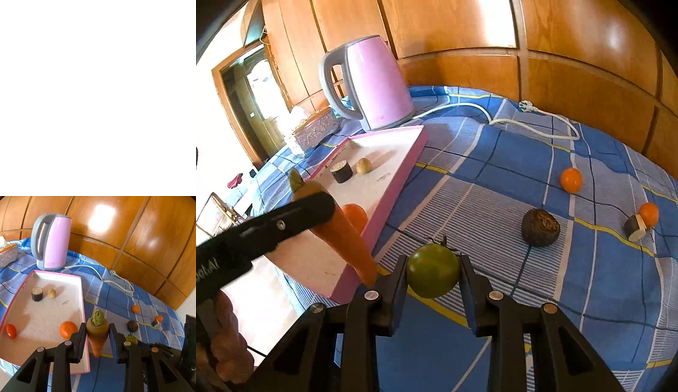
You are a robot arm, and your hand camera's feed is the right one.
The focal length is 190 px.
Operator: How far away from the viewer does the green tomato seen at x=433, y=274 sit? (in centimeters)
Robot: 9.7
Operator: The surface at x=273, y=206 and the tray seen at x=404, y=178: which of them is farther from the lens?
Robot: surface at x=273, y=206
Operator: What's the range from the camera to the dark round fruit seen at x=540, y=228? (in centimeters)
Robot: 15.4
Operator: How far does the surface at x=363, y=302 lie from the point of view of this shot? (in centimeters)
Robot: 7.0
Operator: Report the depth difference of the surface at x=410, y=128 with respect to the surface at x=304, y=244. (in centimeters)
Robot: 9.5
Operator: Is the surface at x=448, y=208 or is the surface at x=330, y=298 the farther one from the camera?
Robot: surface at x=448, y=208
